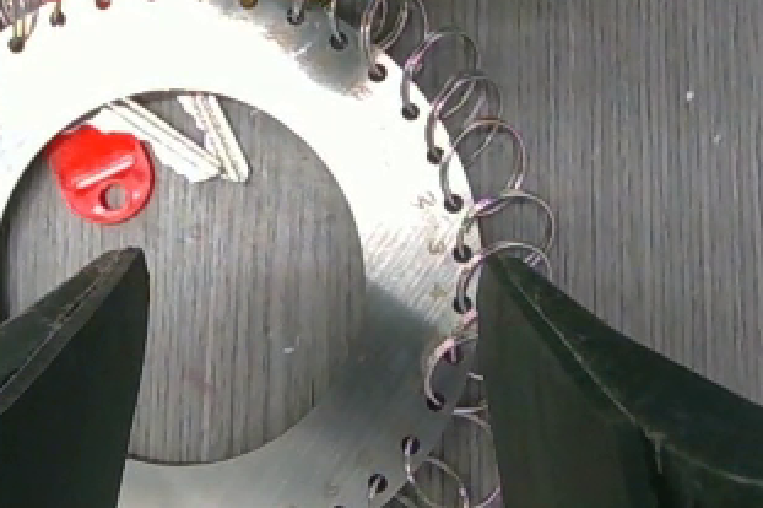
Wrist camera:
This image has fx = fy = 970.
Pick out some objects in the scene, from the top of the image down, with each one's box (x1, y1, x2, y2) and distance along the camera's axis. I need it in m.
1. silver key: [177, 93, 250, 184]; 0.230 m
2. silver key: [86, 98, 223, 184]; 0.228 m
3. red key tag: [49, 128, 155, 226]; 0.228 m

